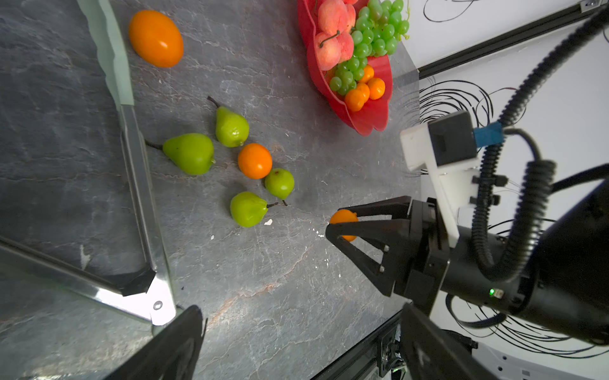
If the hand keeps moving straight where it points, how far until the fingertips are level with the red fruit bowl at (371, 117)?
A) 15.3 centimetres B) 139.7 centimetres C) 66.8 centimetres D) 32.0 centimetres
D
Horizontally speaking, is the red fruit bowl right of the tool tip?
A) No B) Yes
B
